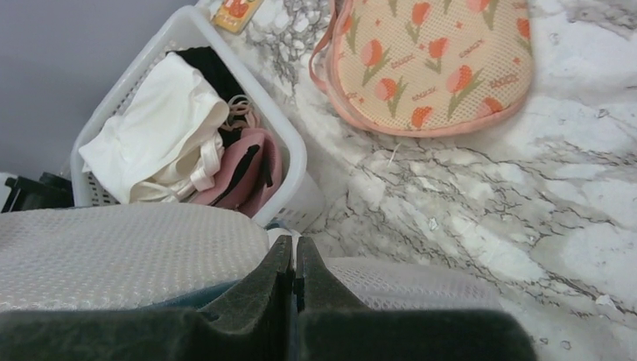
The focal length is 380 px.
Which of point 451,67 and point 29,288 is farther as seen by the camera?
point 451,67

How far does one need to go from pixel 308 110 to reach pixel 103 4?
46.9 cm

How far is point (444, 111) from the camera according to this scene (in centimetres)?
31.4

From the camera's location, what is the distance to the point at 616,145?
0.267 m

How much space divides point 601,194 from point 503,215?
63 mm

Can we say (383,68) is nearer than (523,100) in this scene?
No

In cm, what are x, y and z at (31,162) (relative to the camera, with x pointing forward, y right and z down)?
(72.7, -56.1, -3.5)

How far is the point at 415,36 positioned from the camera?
0.371 metres

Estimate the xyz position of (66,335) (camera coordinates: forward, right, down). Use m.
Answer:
(0.032, -0.022, 0.013)

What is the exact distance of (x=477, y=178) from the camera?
310 millimetres

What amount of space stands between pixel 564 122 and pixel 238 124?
326 millimetres

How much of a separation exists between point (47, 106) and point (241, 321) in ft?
2.628

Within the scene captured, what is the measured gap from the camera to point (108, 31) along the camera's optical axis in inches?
26.61

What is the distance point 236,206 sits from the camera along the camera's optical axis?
1.184ft

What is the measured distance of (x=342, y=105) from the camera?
0.377 m

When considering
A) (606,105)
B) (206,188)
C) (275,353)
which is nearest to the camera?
(275,353)

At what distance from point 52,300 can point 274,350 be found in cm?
9.3

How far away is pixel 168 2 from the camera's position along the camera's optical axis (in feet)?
2.307

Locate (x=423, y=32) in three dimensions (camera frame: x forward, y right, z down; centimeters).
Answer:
(36.8, 10.1, -14.1)

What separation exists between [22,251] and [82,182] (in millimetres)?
370

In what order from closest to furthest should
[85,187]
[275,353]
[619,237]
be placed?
[275,353], [619,237], [85,187]

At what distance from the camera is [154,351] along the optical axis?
0.102ft

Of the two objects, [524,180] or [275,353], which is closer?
[275,353]
